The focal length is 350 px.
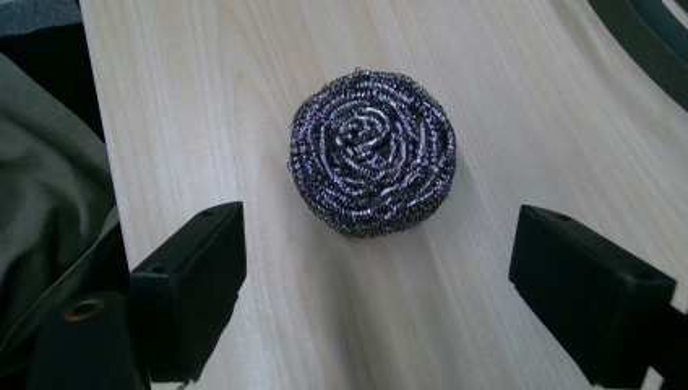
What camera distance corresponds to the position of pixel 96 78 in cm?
16.9

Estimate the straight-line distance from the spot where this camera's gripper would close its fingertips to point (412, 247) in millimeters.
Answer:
40

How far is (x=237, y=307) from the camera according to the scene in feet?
0.47

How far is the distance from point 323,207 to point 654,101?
152 millimetres

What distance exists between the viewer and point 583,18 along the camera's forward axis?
0.16 m

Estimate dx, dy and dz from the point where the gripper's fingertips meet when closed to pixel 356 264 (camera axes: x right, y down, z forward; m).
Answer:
(-0.003, 0.020, 0.032)

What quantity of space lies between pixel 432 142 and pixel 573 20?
4.38 inches

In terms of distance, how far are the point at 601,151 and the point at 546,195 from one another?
0.03m

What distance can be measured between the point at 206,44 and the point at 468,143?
0.13 m

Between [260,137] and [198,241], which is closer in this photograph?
[198,241]

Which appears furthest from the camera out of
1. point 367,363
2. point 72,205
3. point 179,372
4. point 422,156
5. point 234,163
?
point 72,205

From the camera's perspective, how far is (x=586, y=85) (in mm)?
155

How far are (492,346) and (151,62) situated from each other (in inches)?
7.76

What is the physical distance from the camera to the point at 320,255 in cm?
14.5

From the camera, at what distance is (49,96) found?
26.0 cm

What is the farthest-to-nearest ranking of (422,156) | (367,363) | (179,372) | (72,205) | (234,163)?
(72,205)
(234,163)
(367,363)
(422,156)
(179,372)

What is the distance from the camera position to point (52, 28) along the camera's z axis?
0.964 feet

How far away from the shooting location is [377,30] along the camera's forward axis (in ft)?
0.55

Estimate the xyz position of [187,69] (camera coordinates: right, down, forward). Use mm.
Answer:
(-74, -61, 168)

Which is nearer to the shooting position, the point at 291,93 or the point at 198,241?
the point at 198,241

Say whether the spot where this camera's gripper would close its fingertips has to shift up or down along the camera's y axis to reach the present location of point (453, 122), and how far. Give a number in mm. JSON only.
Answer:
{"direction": "up", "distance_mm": 40}

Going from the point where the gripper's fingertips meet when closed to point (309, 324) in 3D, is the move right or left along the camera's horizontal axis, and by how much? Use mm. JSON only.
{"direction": "left", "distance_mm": 22}

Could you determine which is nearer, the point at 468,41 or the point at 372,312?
the point at 372,312

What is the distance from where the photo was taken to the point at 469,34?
164 millimetres

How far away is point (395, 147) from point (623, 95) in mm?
117

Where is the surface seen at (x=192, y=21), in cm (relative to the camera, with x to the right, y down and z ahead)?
(-7.5, -8.6, 17.4)

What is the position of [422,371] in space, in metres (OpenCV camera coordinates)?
(0.031, 0.067, 0.134)
